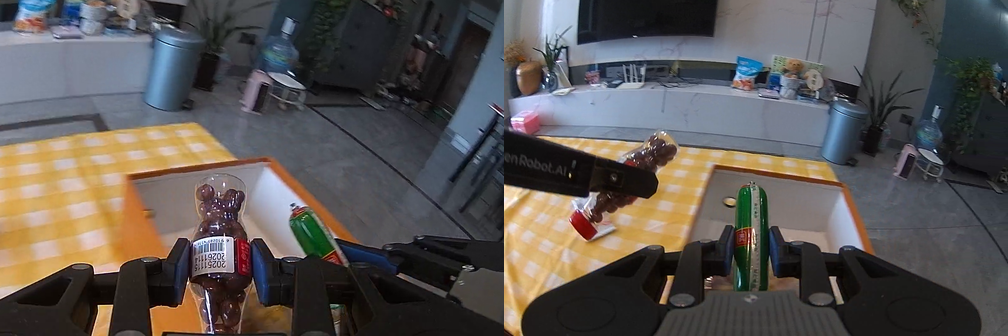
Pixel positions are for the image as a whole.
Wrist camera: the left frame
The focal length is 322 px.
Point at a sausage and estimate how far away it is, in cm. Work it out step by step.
Position in the image: (309, 236)
Opposite edges: (300, 245), (325, 228)
Apparent size = sqrt((325 - 300)**2 + (245 - 228)**2) = 30 px
Physical size ~ 2.0 cm
Distance = focal length * physical size / apparent size = 322 * 2.0 / 30 = 21.5 cm
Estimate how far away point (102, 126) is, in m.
1.329
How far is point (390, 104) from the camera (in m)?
3.657
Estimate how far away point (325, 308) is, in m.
0.072
